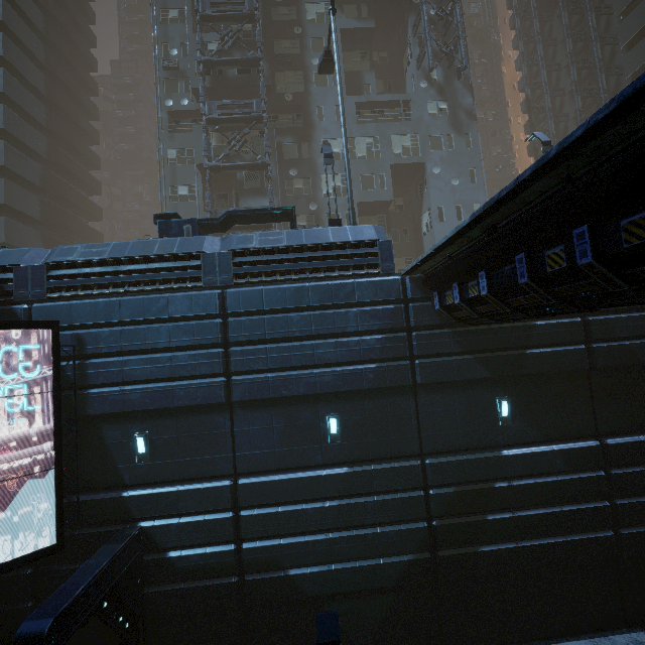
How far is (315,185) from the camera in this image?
2566 centimetres

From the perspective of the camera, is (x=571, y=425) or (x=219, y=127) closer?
(x=571, y=425)

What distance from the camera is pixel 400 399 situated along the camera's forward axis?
34.7ft

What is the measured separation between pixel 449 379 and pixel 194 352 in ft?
27.2

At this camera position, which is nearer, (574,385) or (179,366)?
(179,366)

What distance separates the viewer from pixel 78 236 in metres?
32.8

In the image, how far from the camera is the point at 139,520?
9914 mm

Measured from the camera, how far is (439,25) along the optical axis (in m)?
27.3

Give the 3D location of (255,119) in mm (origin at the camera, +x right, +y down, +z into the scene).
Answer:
(-4835, -14650, 23266)

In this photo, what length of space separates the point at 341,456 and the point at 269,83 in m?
27.1

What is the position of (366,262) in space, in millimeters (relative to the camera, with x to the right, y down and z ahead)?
(1502, -2054, 11047)

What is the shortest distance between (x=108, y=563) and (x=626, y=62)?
48.9m

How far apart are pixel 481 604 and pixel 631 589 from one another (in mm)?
5000

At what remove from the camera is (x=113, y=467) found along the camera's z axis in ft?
32.9

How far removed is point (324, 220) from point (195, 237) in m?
15.6

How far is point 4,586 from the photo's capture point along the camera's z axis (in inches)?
370

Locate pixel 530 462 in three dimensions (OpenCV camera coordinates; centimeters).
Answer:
(672, 450, 1041)

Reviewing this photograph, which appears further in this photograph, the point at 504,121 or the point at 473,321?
the point at 504,121

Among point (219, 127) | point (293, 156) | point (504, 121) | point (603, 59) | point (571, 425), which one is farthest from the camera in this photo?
point (504, 121)

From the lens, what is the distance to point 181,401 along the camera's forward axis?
33.0ft

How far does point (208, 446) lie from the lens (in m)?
10.2

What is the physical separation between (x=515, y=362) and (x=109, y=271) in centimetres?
1379

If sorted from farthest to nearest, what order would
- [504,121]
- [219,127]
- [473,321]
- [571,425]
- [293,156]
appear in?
[504,121]
[293,156]
[219,127]
[571,425]
[473,321]
